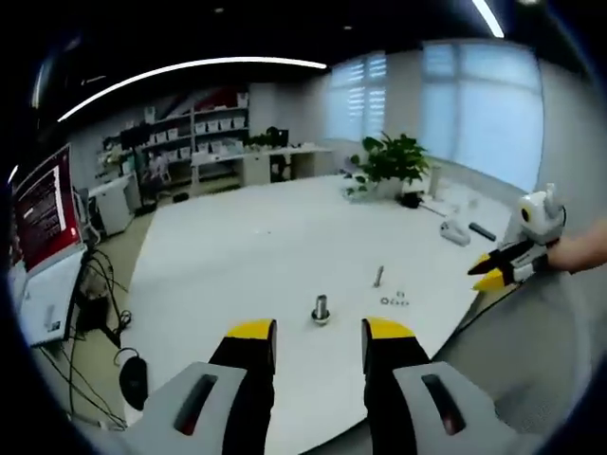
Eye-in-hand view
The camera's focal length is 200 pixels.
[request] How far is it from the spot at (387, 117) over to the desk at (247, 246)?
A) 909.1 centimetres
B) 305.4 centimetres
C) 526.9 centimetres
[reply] B)
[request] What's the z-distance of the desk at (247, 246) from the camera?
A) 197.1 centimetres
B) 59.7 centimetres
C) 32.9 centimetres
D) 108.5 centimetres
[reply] B)
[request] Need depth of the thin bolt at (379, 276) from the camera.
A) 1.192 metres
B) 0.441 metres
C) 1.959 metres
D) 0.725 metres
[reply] B)
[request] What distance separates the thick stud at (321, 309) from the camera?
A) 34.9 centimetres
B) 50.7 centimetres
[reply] A)
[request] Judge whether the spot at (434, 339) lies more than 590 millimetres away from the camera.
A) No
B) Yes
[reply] A)
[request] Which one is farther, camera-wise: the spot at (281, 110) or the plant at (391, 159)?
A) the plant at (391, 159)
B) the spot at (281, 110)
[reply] B)
